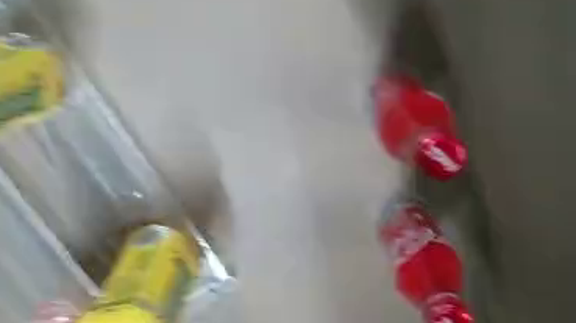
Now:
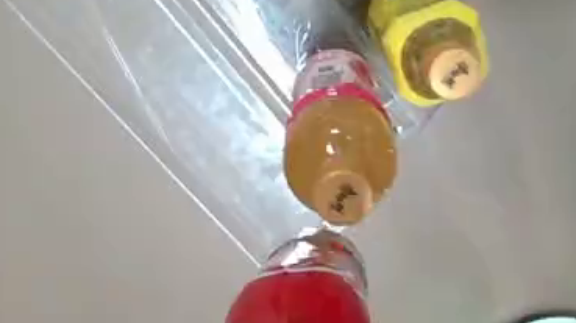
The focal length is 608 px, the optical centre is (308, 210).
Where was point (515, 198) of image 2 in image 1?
out of view
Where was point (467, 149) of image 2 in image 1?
out of view
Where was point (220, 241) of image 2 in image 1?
out of view
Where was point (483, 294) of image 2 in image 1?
out of view
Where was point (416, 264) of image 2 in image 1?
out of view
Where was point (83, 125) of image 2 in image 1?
out of view
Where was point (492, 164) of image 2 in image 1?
out of view
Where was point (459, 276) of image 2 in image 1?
out of view
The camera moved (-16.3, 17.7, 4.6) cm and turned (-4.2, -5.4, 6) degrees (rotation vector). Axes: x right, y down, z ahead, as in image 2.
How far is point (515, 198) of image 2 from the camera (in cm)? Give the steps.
Match in image 1: out of view, so can't triangulate
Depth ≈ 60.7 cm
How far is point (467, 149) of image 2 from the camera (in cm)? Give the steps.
Match in image 1: out of view, so can't triangulate
Depth ≈ 58.6 cm
